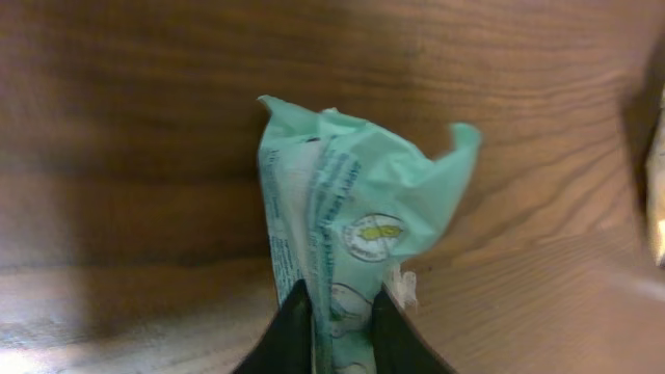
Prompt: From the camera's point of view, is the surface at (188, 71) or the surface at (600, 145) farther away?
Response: My answer is the surface at (600, 145).

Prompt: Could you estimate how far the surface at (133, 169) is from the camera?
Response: Around 98 mm.

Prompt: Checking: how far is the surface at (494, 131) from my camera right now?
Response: Close to 181 mm.

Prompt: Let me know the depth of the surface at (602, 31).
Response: That's 241 mm.

